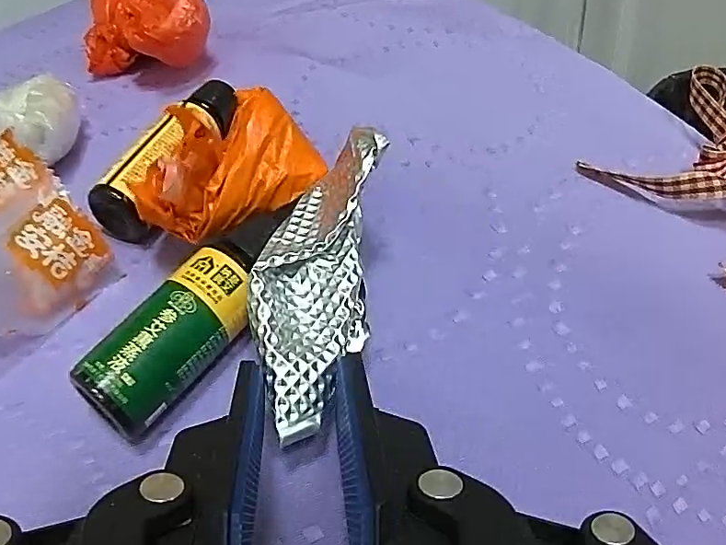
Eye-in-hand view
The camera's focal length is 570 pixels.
[request] Confirm or deny: the yellow-labelled dark bottle @ (165, 344) is wider than 0.93cm.
[reply] yes
[request] Please report the distance between the lens and the yellow-labelled dark bottle @ (165, 344). Report lengths in centimeters.
[reply] 13.1cm
